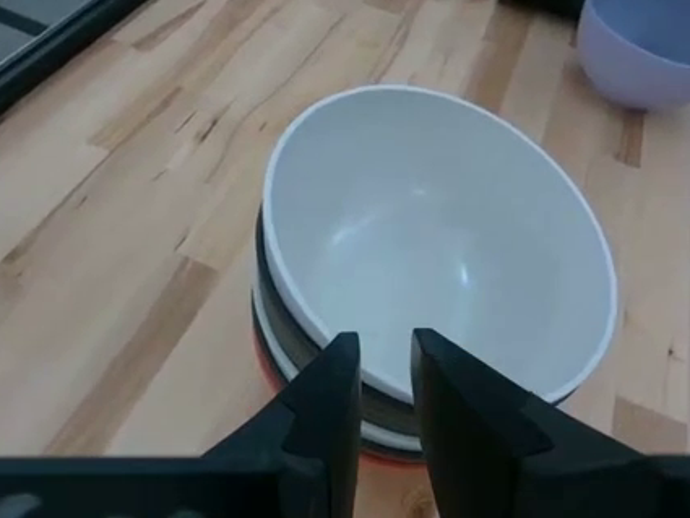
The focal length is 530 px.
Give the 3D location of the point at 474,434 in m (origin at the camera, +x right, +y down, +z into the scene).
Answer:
(0.017, 0.023, 0.070)

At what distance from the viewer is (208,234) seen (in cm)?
36.6

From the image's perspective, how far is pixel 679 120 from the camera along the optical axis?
1.682 ft

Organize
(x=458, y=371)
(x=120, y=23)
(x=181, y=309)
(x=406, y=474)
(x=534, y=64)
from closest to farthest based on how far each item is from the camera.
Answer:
(x=458, y=371) → (x=406, y=474) → (x=181, y=309) → (x=120, y=23) → (x=534, y=64)

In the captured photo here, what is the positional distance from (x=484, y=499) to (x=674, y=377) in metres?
0.349

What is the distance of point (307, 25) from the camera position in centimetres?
52.4

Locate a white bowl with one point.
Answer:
(440, 242)

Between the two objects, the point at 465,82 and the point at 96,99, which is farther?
the point at 465,82

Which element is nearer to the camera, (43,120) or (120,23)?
(43,120)

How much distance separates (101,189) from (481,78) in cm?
35.8

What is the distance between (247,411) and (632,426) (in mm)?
236

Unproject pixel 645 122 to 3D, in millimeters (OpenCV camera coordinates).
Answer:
(286, -130, 504)

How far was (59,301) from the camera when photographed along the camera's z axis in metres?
0.322

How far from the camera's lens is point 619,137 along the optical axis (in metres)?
0.486

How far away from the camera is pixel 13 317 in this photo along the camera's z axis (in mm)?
312

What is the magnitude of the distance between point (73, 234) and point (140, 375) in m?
0.116

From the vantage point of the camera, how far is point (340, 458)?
0.213 ft

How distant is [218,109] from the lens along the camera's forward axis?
1.437ft
